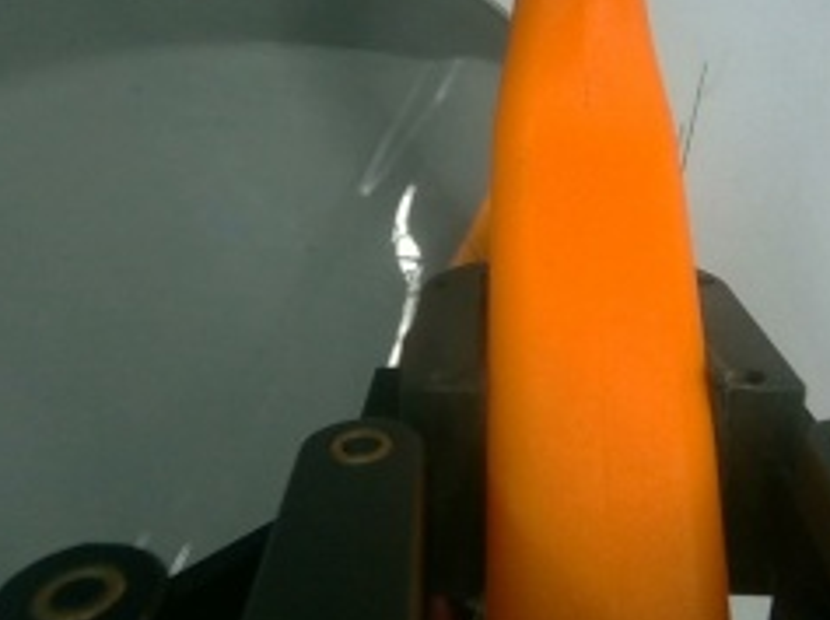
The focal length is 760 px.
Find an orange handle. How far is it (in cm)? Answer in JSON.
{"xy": [607, 579], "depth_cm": 6.8}
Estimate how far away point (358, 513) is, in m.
0.062
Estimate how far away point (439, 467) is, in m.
0.078
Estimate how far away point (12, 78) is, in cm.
16.9
